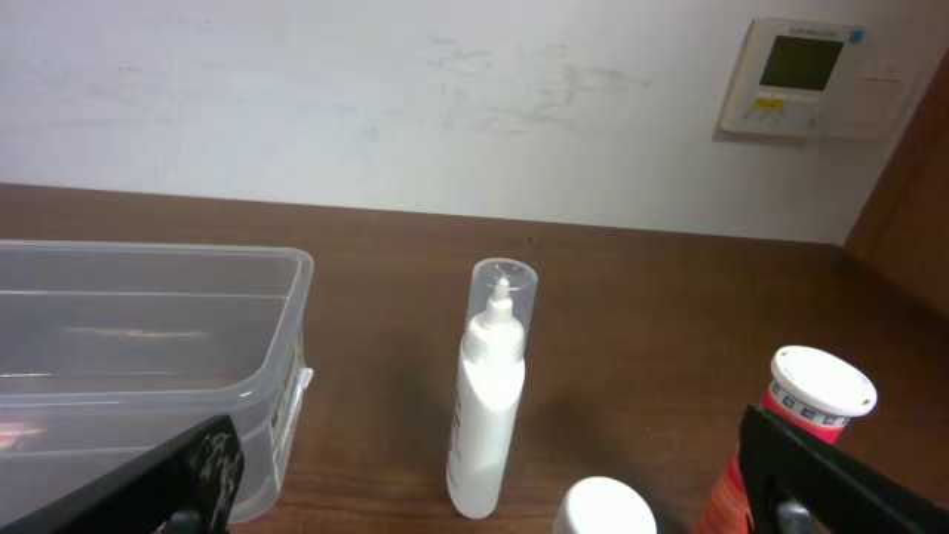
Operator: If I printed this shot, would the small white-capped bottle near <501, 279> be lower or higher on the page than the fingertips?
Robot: higher
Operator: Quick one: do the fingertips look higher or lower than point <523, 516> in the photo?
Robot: higher
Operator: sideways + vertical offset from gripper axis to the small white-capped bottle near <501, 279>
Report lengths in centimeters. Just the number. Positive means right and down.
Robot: 1.3, 2.3
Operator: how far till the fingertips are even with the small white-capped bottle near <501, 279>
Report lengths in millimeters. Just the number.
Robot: 119
